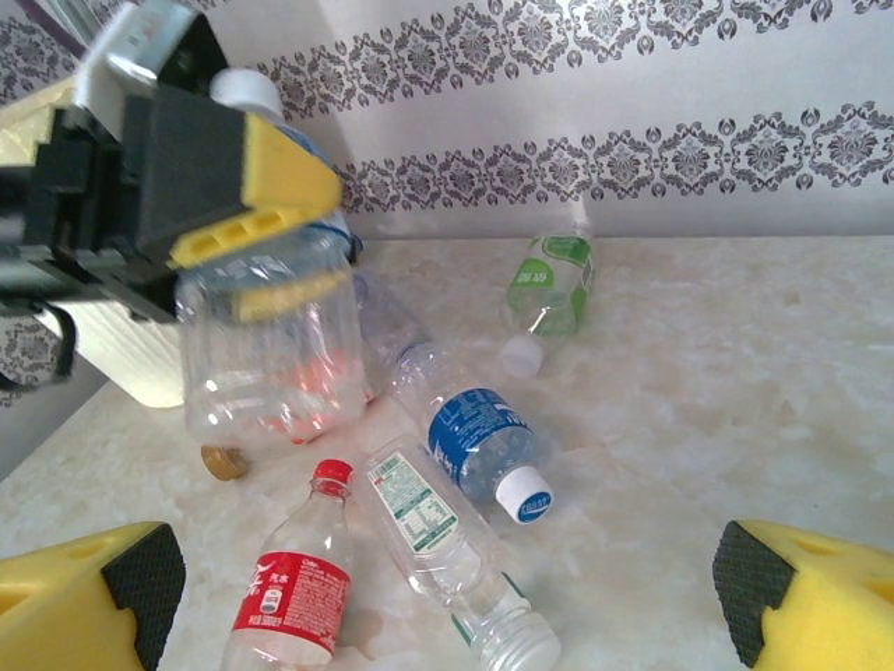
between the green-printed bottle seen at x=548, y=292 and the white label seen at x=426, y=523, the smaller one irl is the white label.
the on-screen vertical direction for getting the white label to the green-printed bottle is up
